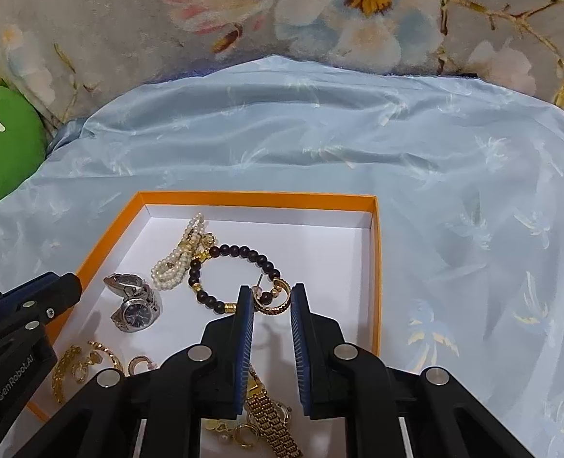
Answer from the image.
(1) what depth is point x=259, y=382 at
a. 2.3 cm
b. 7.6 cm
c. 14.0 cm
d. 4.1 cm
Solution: c
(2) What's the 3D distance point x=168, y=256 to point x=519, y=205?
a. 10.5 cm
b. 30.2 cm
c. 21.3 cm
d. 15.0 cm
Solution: b
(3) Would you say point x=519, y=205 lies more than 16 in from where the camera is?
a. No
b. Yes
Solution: a
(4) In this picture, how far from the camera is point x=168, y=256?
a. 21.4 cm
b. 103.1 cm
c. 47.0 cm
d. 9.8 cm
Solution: a
